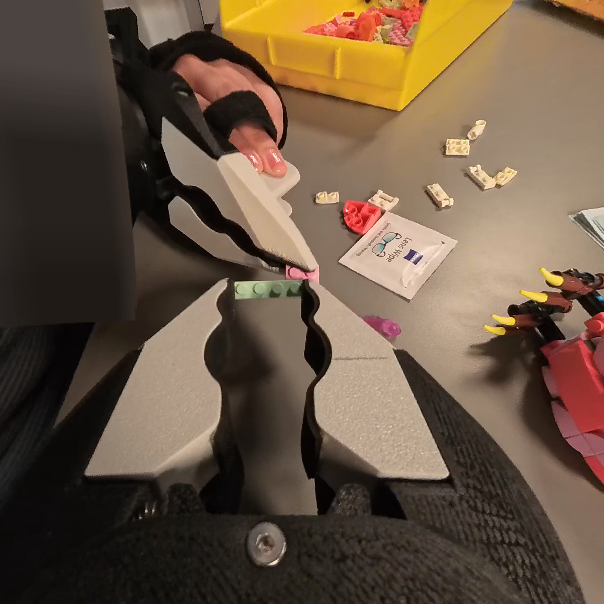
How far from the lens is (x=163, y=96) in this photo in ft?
0.495

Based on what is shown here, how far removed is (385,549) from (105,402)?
0.065 meters

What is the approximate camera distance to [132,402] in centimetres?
7.4

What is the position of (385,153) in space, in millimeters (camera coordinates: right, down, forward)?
(65, -119, 284)

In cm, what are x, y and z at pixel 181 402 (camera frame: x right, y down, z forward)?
(-2.9, 2.4, 7.5)

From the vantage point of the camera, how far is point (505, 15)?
423 millimetres

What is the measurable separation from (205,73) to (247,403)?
18.4 cm

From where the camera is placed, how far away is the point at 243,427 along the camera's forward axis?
15.8cm

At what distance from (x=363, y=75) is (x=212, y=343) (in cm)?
29.5

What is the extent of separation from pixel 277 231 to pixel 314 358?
69mm

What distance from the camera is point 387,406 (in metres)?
0.079

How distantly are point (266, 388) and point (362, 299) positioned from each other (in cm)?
7.7

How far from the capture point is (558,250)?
0.215m

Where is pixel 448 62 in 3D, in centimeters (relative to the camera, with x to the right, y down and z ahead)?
(13.9, -23.1, 34.8)

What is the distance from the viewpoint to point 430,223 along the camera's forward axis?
0.768 ft

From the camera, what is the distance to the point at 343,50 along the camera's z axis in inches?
11.30

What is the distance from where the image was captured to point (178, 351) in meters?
0.091

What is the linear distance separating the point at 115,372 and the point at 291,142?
0.900 feet

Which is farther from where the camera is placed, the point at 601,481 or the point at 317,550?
the point at 601,481
